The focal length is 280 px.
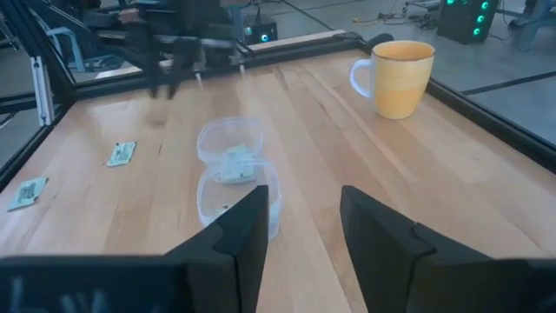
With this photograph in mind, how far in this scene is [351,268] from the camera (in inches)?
10.47

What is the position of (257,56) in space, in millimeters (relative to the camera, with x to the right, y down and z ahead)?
(-55, -267, 746)

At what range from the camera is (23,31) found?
1.915 ft

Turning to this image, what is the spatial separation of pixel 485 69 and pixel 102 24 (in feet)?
11.398

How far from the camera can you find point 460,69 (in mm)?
2900

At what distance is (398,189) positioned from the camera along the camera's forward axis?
340 millimetres

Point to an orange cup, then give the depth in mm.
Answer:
(401, 78), 408 mm

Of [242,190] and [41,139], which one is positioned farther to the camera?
[41,139]

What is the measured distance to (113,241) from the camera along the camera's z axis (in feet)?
1.056

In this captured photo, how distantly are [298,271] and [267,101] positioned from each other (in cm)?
37.8

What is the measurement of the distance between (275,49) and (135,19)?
48.1 centimetres

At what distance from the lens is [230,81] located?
0.677 m

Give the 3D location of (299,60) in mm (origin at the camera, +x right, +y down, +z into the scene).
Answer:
(57, -255, 743)

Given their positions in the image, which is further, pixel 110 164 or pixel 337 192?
pixel 110 164

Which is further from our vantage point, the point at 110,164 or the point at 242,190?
the point at 110,164

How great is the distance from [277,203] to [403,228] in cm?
20.5

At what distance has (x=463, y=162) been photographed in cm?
36.7

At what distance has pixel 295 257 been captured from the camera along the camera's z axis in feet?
0.927
